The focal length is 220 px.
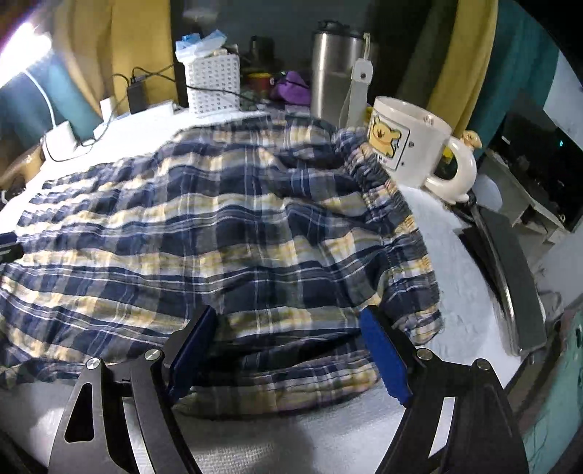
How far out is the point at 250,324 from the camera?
0.352 ft

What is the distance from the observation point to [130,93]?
28.5 centimetres

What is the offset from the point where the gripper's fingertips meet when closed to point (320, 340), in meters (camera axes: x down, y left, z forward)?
(0.009, -0.014, -0.025)

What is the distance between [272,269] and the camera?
0.124 m

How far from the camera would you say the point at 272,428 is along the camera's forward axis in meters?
0.089

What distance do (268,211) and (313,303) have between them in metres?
0.064

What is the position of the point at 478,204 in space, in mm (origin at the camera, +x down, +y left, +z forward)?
(-50, -213, 184)

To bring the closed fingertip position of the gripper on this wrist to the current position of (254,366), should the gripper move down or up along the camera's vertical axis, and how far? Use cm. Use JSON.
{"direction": "down", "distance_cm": 2.3}

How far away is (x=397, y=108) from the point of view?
0.737ft

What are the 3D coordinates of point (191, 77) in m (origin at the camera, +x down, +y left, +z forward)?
(-0.286, 0.165, 0.268)

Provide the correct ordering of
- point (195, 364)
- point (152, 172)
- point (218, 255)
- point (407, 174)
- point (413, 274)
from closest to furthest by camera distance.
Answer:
1. point (195, 364)
2. point (413, 274)
3. point (218, 255)
4. point (152, 172)
5. point (407, 174)

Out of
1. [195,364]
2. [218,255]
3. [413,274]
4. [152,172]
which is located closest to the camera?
[195,364]

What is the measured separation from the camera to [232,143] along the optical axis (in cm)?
17.3

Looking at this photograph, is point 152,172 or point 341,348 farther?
point 152,172

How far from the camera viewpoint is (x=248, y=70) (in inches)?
14.43

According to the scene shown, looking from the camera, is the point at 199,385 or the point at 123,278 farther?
the point at 123,278

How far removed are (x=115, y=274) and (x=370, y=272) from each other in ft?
0.533

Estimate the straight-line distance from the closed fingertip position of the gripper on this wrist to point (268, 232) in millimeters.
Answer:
49

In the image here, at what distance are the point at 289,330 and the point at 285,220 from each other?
65 millimetres

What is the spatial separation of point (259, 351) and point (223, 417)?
0.044 metres

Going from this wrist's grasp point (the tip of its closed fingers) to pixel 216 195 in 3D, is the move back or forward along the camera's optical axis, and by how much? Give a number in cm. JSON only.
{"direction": "forward", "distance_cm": 2.1}

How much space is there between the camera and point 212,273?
12.5 centimetres

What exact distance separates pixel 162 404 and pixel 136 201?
169mm

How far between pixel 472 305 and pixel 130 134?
0.554 metres

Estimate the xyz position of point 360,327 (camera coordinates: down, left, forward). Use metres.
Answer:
(0.041, -0.036, 0.108)

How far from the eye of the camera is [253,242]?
0.437 feet
